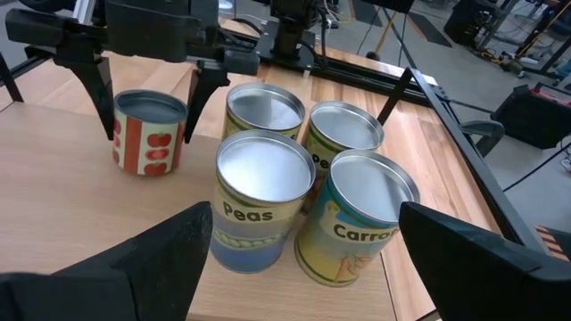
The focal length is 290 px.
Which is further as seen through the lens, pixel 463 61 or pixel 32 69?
pixel 463 61

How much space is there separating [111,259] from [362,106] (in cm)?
55.1

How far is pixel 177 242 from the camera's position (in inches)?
3.03

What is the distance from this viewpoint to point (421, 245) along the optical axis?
0.093 metres

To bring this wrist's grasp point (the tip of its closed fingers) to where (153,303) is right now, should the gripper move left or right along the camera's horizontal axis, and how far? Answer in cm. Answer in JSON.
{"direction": "left", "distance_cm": 4.1}

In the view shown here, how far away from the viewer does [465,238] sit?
0.074 m

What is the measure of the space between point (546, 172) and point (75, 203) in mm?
2799

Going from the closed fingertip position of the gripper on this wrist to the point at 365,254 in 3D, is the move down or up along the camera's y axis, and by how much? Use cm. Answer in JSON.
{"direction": "down", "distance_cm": 4.9}

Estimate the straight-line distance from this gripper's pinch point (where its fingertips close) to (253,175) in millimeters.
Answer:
83

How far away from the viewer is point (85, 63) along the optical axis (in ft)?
0.725

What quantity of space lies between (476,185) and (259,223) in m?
0.442

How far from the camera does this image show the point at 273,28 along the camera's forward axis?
2.121 ft

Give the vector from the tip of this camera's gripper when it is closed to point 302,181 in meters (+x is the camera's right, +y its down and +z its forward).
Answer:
(0.002, -0.005, 0.084)

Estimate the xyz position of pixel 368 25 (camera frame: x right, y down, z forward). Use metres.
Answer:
(0.988, -1.597, 3.368)

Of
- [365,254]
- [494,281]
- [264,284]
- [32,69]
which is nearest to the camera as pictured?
[494,281]

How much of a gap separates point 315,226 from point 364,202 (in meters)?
0.048

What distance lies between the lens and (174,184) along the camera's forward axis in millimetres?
289

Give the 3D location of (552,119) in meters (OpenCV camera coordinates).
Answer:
(1.977, -0.314, 2.105)

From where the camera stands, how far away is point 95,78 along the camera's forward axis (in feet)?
0.763

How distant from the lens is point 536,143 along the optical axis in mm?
2233

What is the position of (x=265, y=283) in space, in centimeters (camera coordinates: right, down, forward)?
(-1.5, 10.0, 23.7)

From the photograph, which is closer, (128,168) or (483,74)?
(128,168)

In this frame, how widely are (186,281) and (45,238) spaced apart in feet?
0.695

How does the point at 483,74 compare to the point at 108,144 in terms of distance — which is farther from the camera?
the point at 483,74

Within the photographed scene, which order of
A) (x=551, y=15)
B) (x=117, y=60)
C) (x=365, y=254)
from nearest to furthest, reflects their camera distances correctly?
(x=365, y=254) < (x=117, y=60) < (x=551, y=15)

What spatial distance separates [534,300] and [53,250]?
280mm

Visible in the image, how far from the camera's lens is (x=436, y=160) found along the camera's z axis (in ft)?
1.636
